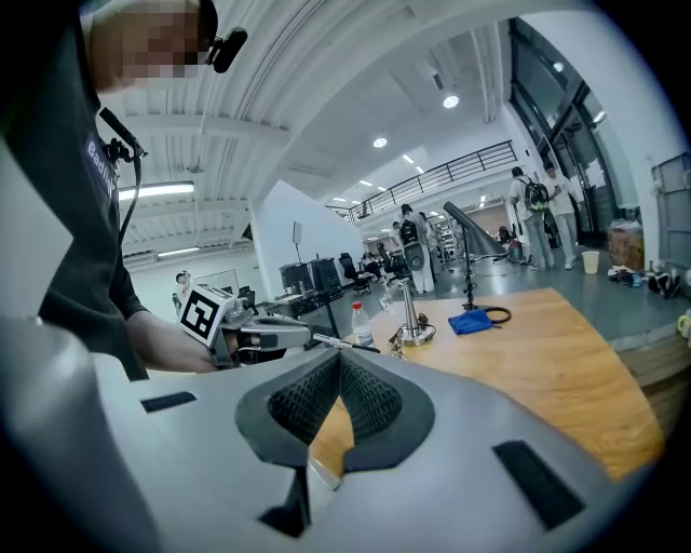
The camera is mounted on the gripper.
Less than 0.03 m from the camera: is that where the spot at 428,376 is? No.
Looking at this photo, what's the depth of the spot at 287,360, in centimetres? 8.6 cm or so.
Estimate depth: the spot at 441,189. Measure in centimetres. Approximately 474.1 cm.
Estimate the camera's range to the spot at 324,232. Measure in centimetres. 444.4 cm or so.
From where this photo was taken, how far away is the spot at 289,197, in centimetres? Estimated at 373.3 cm.
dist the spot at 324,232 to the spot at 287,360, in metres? About 4.542 m apart.
